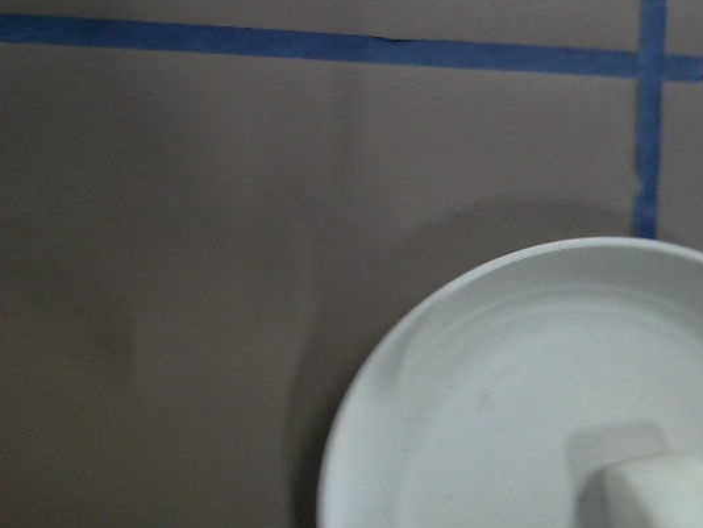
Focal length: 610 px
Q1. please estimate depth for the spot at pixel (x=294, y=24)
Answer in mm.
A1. I'd say 242 millimetres.

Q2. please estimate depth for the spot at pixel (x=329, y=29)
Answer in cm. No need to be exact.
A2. It's 24 centimetres away.

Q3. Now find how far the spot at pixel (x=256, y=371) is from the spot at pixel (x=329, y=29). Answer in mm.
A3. ~140 millimetres

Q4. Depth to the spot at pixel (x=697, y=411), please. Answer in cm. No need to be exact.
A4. Its depth is about 25 centimetres.

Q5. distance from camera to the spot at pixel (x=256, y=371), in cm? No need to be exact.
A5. About 25 centimetres from the camera.

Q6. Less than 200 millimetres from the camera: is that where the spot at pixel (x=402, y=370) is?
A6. No.

